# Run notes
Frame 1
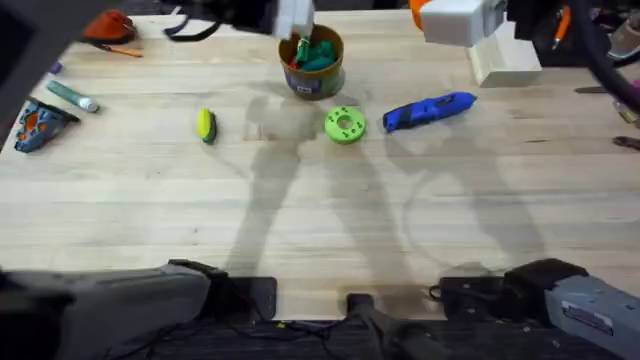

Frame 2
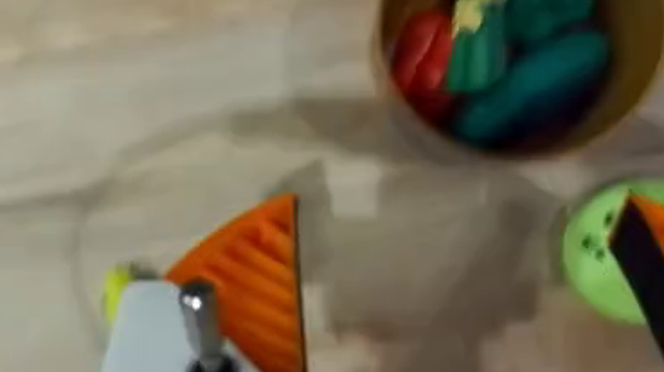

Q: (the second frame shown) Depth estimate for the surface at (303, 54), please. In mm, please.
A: ~455 mm.
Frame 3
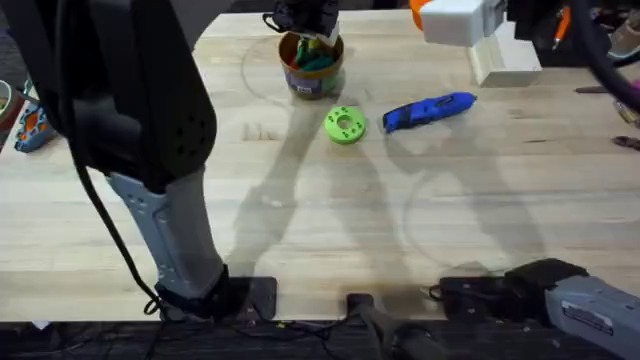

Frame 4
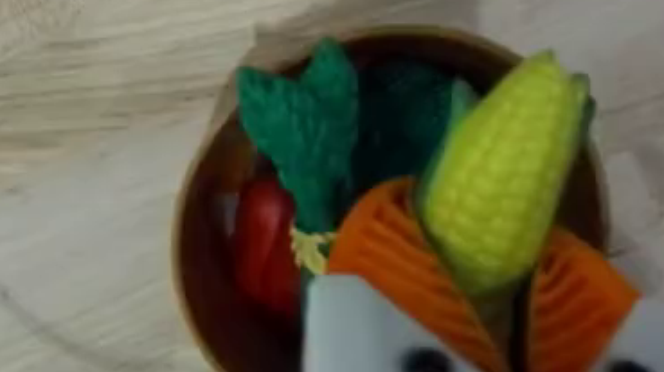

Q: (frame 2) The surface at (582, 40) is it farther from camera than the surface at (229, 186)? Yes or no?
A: No.
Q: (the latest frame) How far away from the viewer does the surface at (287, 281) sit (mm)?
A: ~242 mm.
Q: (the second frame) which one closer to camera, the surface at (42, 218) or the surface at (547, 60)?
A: The surface at (547, 60).
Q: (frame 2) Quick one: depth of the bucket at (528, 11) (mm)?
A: ~382 mm.
